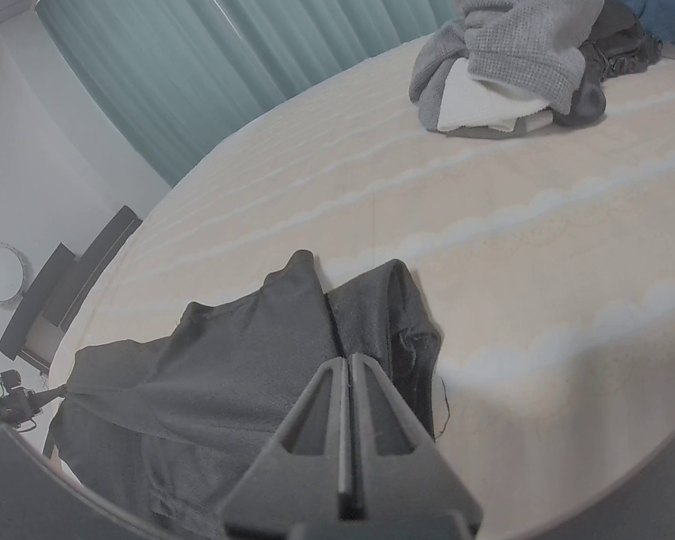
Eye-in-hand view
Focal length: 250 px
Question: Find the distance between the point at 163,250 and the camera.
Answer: Roughly 43.4 cm from the viewpoint.

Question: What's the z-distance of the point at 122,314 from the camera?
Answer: 35.7 cm or so.

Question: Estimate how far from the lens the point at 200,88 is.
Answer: Somewhere near 128.9 cm.

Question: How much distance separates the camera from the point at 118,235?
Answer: The camera is 174.0 cm from the point at 118,235.

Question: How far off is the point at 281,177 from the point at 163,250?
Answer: Approximately 30.2 cm.

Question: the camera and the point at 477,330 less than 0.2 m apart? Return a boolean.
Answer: True

